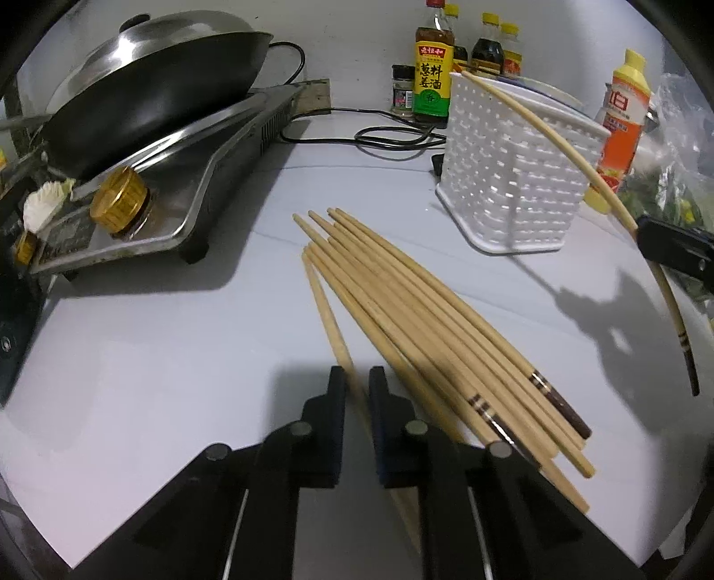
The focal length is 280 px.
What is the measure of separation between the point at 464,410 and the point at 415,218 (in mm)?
151

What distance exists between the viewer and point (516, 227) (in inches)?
6.34

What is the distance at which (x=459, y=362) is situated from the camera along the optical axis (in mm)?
129

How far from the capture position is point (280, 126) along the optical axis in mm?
321

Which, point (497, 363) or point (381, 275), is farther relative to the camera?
point (381, 275)

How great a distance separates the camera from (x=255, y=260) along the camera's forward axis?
0.618ft

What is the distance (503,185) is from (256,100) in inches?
10.13

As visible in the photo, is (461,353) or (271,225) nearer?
(461,353)

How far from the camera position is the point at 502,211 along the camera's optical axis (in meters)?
0.151

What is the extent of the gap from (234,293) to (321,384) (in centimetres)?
8.8

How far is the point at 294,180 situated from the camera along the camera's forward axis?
0.857 ft

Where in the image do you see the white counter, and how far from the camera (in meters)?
[156, 357], 0.142 meters

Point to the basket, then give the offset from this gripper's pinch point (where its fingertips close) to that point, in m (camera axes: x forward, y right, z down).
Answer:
(504,169), offset (-0.001, 0.090, -0.114)

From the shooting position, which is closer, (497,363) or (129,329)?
(497,363)

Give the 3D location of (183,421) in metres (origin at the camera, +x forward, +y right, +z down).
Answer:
(0.118, -0.092, 0.064)

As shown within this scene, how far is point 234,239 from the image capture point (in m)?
0.206

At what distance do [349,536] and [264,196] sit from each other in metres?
0.273

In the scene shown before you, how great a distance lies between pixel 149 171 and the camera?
0.148 m

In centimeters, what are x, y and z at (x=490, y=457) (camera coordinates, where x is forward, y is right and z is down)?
(6.2, 3.9, 4.4)
